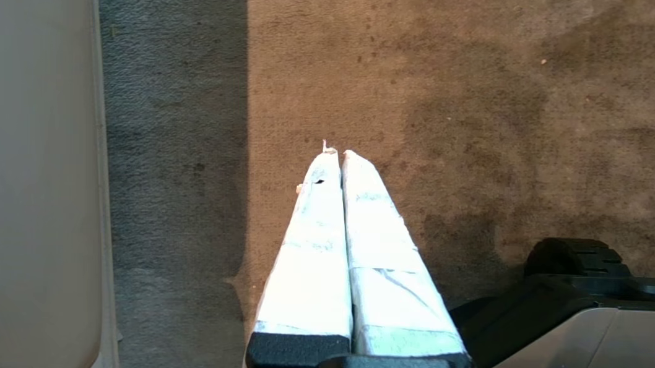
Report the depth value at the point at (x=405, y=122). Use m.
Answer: 0.571 meters.
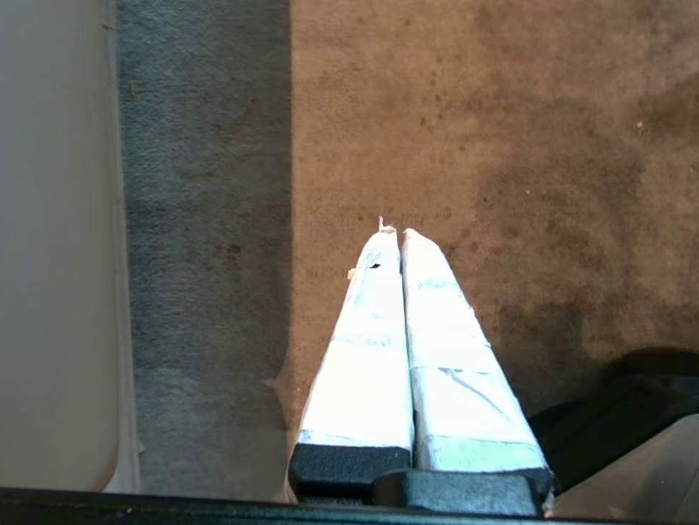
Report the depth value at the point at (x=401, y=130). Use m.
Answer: 0.556 meters.
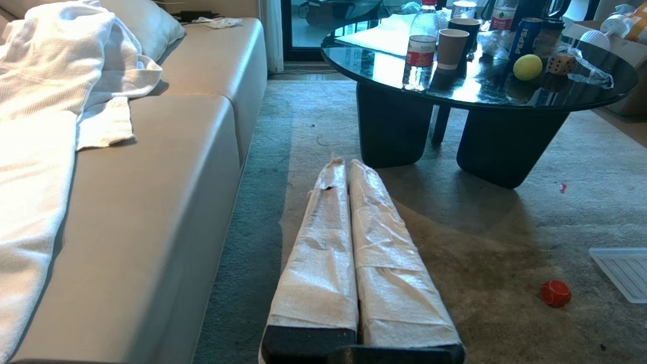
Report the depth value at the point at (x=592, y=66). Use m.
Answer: 1.096 meters.
